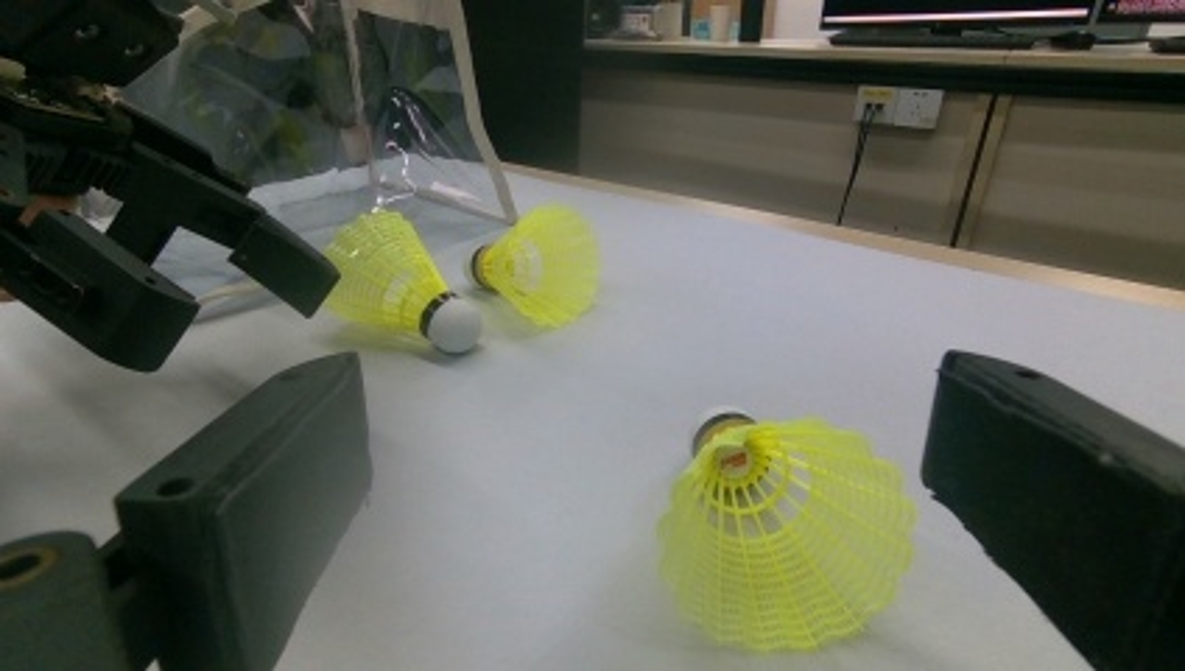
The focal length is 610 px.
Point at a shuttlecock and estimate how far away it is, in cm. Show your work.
Location: (392, 294)
Edge pixels: (342, 228), (424, 337)
Size in the image = sqrt((424 - 342)^2 + (337 - 228)^2) = 136 px
Actual size ≈ 6.7 cm
Distance from the camera = focal length * actual size / size in the image = 610 * 6.7 / 136 = 30.1 cm
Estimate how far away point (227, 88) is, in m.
0.308
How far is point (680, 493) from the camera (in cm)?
15.5
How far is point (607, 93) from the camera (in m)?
1.740
